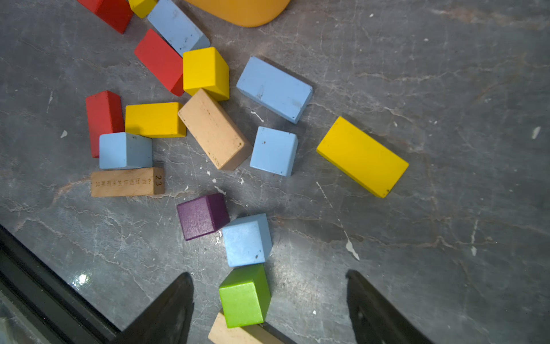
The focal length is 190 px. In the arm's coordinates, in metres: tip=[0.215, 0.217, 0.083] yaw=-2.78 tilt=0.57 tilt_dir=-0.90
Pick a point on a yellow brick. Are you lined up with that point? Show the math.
Yellow brick: at (365, 160)
Where the gripper would land: (286, 239)
Error right in the image ~ 0.062 m
Error up in the image ~ 0.062 m
Image right, in the arm's axes = (cos(yaw), sin(yaw)) = (cos(-2.78), sin(-2.78)) = (-0.935, -0.354)
Image up, in the arm's axes = (-sin(yaw), cos(yaw)) = (0.354, -0.935)
Move = error right * image right + error up * image up = 0.062 * (-0.935, -0.354) + 0.062 * (0.354, -0.935) = (-0.036, -0.080) m
Target = tip + move = (0.215, 0.217) + (-0.036, -0.080) = (0.179, 0.137) m
Length of the move = sqrt((-0.036)**2 + (-0.080)**2) = 0.088 m
Lined up (within 0.02 m)? 0.088 >= 0.02, so no
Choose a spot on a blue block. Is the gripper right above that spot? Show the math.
Blue block: at (247, 238)
Where the gripper would land: (286, 239)
Error right in the image ~ -0.026 m
Error up in the image ~ 0.007 m
Image right, in the arm's axes = (cos(yaw), sin(yaw)) = (cos(-2.78), sin(-2.78)) = (-0.935, -0.354)
Image up, in the arm's axes = (-sin(yaw), cos(yaw)) = (0.354, -0.935)
Move = error right * image right + error up * image up = -0.026 * (-0.935, -0.354) + 0.007 * (0.354, -0.935) = (0.027, 0.003) m
Target = tip + move = (0.215, 0.217) + (0.027, 0.003) = (0.242, 0.220) m
Length of the move = sqrt(0.027**2 + 0.003**2) = 0.027 m
Lined up (within 0.02 m)? 0.027 >= 0.02, so no
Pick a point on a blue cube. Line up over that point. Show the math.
Blue cube: at (276, 145)
Where the gripper would land: (286, 239)
Error right in the image ~ -0.004 m
Error up in the image ~ 0.072 m
Image right, in the arm's axes = (cos(yaw), sin(yaw)) = (cos(-2.78), sin(-2.78)) = (-0.935, -0.354)
Image up, in the arm's axes = (-sin(yaw), cos(yaw)) = (0.354, -0.935)
Move = error right * image right + error up * image up = -0.004 * (-0.935, -0.354) + 0.072 * (0.354, -0.935) = (0.029, -0.066) m
Target = tip + move = (0.215, 0.217) + (0.029, -0.066) = (0.244, 0.151) m
Length of the move = sqrt(0.029**2 + (-0.066)**2) = 0.072 m
Lined up to begin with (within 0.02 m)? 0.072 >= 0.02, so no
